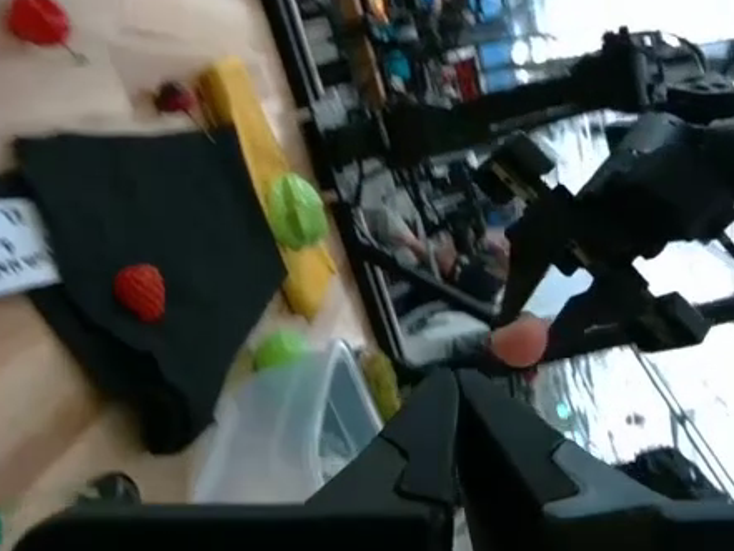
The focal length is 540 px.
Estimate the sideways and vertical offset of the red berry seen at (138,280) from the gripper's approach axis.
Aligning the claw with the red berry seen at (138,280) in the gripper's frame takes 15.0 cm left and 2.7 cm down.
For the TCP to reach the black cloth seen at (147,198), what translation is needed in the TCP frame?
Go 16.7 cm left, 0.5 cm up and 21.9 cm forward.
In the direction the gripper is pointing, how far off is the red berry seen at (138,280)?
The red berry seen at (138,280): 16.2 cm.
